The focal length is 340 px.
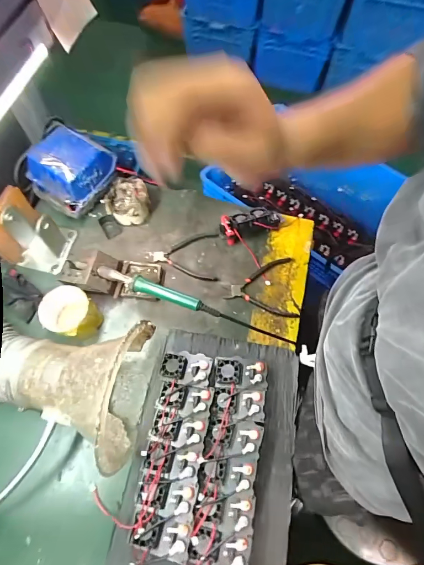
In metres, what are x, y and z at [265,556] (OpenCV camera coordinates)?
(0.079, 0.403, 0.493)

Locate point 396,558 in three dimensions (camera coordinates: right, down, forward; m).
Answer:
(0.395, 0.591, 0.720)

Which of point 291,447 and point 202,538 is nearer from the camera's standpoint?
point 202,538

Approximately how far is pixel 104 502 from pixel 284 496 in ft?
0.92

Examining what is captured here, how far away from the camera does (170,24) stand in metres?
2.07

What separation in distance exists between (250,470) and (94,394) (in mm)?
273

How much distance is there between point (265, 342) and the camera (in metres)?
0.63

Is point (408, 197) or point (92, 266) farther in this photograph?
point (92, 266)

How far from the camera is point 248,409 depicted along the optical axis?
556mm

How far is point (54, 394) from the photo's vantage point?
469 mm

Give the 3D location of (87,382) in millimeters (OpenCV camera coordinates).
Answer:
(-164, 132, 443)

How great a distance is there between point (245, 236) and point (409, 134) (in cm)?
40.5

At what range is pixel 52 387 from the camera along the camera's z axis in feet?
1.55

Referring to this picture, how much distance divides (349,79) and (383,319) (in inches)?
69.57

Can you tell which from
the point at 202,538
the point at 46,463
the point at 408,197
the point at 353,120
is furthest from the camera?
the point at 46,463

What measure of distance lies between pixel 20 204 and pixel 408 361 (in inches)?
26.05

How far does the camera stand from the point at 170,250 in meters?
0.70

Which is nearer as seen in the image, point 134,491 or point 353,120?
point 353,120

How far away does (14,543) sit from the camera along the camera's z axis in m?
0.49

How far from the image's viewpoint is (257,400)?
562 millimetres

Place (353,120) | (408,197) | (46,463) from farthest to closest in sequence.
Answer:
(46,463)
(408,197)
(353,120)

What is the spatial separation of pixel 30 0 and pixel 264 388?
589mm

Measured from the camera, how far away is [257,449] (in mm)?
530
